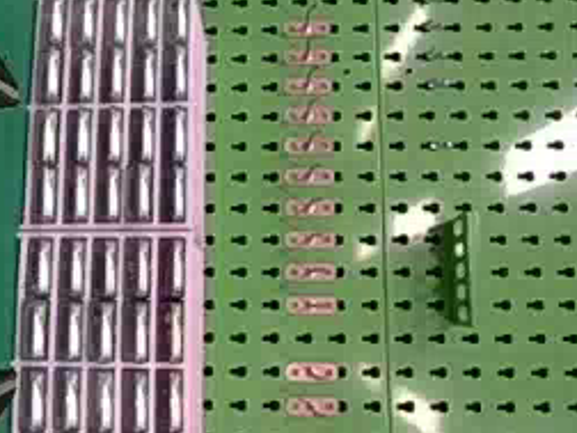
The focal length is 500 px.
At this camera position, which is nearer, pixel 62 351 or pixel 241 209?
pixel 62 351

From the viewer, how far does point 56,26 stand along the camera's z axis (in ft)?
2.100

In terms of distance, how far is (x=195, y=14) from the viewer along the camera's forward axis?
688 mm

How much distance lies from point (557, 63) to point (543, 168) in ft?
0.580

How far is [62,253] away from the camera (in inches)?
23.31

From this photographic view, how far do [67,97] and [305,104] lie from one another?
0.364 metres

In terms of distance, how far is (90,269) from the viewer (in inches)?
23.23

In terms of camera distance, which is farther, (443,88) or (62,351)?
(443,88)

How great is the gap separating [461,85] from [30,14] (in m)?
0.656

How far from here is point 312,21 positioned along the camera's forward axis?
2.736 feet

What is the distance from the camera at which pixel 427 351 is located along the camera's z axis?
2.471ft

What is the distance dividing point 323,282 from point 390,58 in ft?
1.287

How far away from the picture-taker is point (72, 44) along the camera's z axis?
63.8cm

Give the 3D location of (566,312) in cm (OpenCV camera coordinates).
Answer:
(41.2, 14.5, 77.5)

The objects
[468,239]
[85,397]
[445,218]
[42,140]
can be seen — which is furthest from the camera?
[445,218]

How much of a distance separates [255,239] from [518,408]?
460 mm

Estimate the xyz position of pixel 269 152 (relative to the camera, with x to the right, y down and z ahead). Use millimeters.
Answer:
(-34, -101, 790)

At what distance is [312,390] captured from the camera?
2.403ft

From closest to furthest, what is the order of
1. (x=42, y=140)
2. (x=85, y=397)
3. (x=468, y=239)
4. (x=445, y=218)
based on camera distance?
(x=85, y=397) → (x=42, y=140) → (x=468, y=239) → (x=445, y=218)

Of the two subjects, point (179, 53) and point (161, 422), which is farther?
point (179, 53)

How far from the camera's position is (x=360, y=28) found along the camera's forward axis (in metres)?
0.848

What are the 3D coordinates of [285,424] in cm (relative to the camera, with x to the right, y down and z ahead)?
(-0.7, 30.9, 72.1)

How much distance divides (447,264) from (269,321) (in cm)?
28.0
